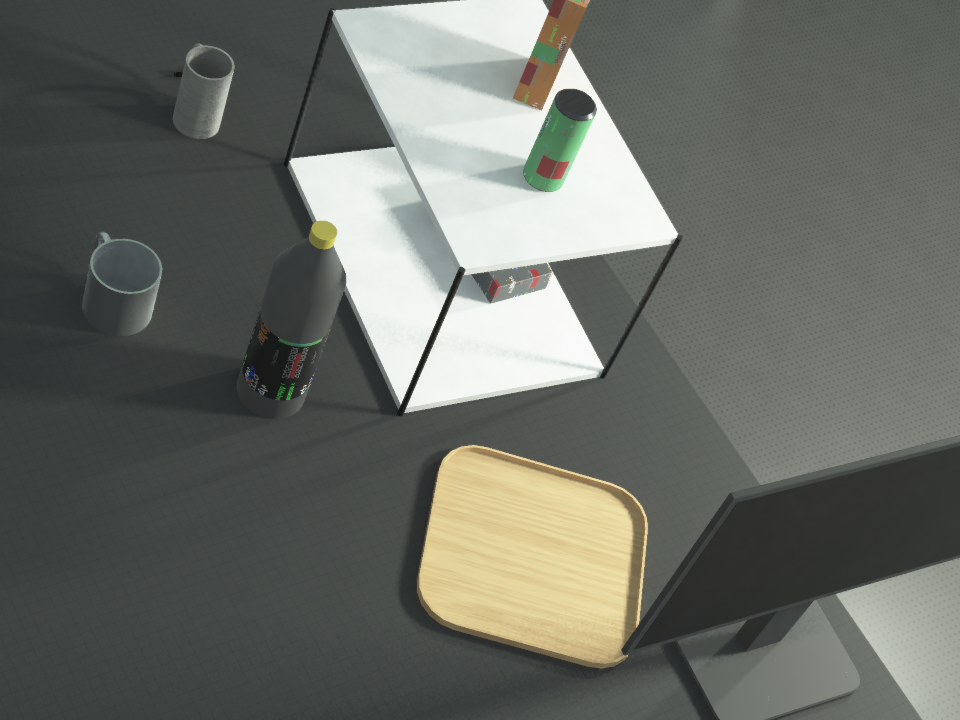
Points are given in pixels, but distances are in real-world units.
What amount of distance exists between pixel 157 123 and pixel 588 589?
2.909 ft

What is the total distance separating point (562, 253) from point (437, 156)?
19.7cm

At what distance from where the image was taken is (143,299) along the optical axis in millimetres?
2314

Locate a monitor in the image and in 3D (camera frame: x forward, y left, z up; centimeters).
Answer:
[794,567], at (211.1, -35.4, -23.3)

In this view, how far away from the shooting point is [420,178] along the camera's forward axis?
2.26 m

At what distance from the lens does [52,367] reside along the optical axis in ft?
7.54

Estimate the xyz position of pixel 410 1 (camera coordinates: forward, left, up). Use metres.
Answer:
(2.904, 0.108, 0.555)

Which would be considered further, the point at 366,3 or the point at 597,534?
the point at 366,3

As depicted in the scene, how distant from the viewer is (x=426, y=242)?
258.7 cm

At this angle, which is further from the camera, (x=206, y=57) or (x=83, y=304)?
(x=206, y=57)

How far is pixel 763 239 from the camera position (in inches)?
156.33

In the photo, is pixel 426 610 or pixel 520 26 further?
pixel 520 26

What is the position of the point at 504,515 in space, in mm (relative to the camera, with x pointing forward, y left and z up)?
(2352, -31, -195)

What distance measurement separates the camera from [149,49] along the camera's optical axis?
2.68m

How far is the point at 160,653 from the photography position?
210.4cm

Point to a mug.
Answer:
[203, 91]

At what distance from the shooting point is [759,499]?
189.8 centimetres

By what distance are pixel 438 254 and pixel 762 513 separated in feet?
2.61

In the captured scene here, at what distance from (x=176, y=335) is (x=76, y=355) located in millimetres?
132
